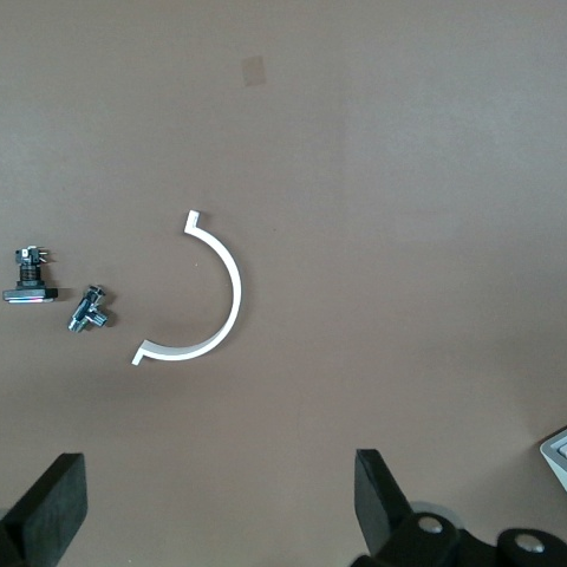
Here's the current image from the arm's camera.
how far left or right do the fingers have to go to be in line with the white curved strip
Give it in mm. left: 113
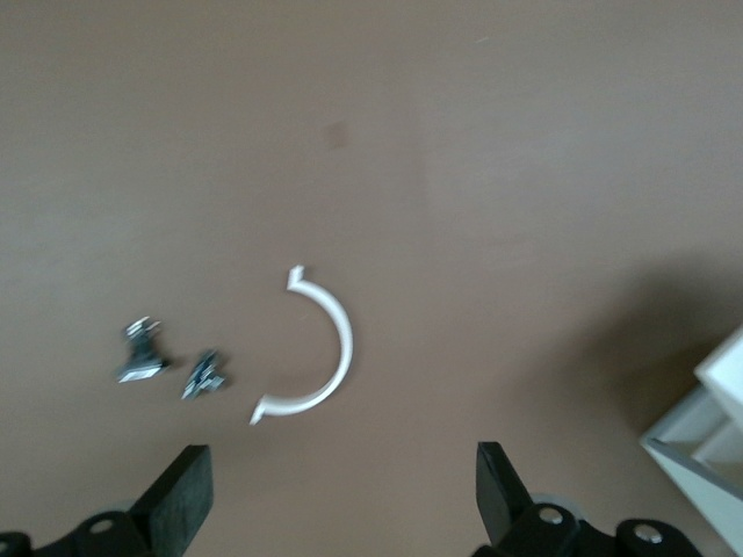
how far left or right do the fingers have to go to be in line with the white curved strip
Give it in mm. left: 120
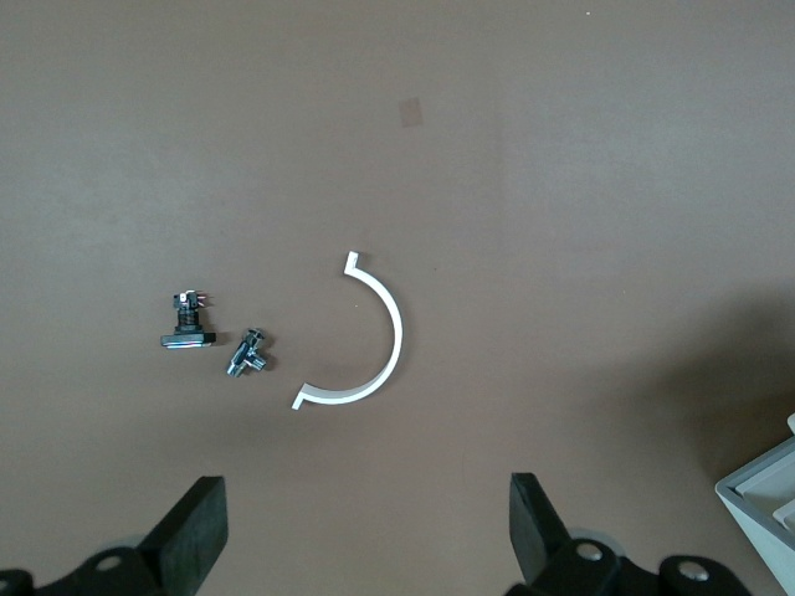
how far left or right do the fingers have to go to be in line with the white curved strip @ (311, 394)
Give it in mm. left: 96
